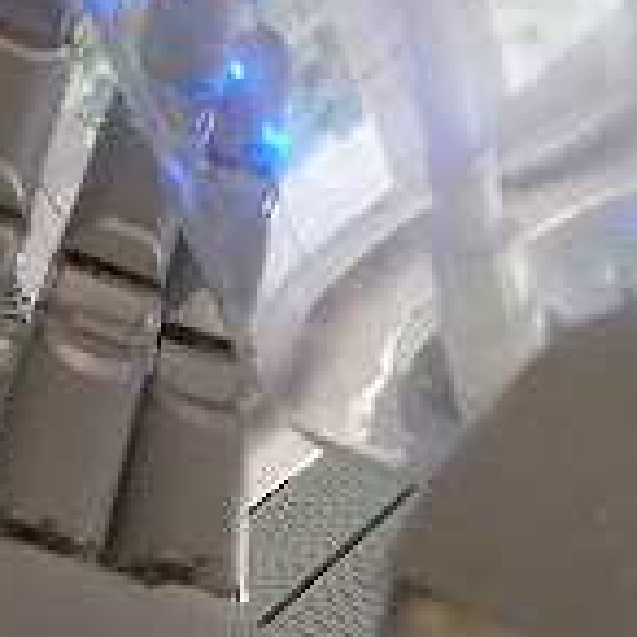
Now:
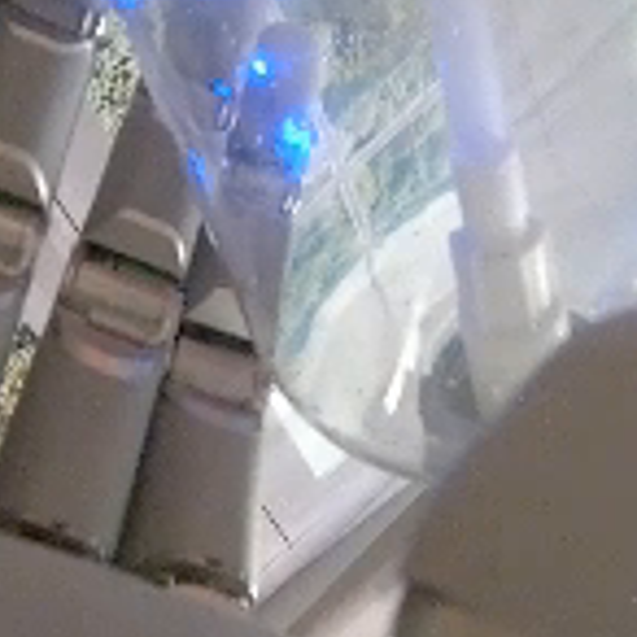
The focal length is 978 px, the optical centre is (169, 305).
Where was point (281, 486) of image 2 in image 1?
hidden
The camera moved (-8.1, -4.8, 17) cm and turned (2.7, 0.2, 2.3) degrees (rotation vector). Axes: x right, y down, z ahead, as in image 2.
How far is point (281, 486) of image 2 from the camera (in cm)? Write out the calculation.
In image 1: hidden, so can't triangulate
Depth ≈ 74.4 cm
